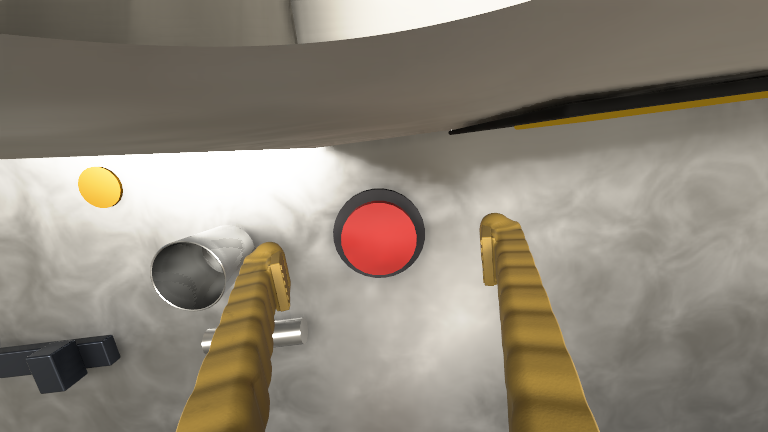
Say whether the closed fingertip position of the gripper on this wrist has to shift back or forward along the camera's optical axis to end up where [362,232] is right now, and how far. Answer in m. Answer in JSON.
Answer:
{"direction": "forward", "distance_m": 0.053}

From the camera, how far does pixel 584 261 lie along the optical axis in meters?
0.32

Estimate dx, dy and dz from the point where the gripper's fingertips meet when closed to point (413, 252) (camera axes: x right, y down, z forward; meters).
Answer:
(0.028, 0.006, 0.058)

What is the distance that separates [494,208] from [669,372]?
11.06 inches

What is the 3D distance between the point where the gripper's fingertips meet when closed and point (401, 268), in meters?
0.08

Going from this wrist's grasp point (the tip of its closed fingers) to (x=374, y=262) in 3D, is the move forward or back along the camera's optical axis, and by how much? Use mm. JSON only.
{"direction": "forward", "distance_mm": 60}

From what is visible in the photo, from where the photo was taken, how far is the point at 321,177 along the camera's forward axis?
29.8 centimetres

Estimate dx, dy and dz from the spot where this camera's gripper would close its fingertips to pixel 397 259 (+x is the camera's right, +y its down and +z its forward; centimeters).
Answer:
(1.3, 1.3, 5.9)

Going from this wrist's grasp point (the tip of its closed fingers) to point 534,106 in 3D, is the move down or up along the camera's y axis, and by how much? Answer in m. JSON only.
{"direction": "up", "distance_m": 0.064}

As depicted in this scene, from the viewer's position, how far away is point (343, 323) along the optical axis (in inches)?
13.10

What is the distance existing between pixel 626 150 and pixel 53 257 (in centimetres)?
57.5

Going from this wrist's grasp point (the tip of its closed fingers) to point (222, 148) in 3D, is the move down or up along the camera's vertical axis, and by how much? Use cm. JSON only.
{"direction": "up", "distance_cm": 5.0}

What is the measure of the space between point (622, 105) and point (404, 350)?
0.32m

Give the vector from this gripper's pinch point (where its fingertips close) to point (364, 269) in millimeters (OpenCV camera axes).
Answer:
(-18, 23, 61)

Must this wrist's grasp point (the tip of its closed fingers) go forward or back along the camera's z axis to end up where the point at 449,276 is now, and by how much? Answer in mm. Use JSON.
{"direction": "forward", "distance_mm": 89}

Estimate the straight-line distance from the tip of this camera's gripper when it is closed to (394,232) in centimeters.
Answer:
5.6

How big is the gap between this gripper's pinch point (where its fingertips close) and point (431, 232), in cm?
9.3

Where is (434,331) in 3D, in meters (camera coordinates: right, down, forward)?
(0.055, 0.125, 0.335)

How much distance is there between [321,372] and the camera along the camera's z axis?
0.35 metres

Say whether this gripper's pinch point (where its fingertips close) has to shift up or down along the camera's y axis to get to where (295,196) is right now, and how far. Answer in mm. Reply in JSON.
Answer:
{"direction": "up", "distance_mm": 47}
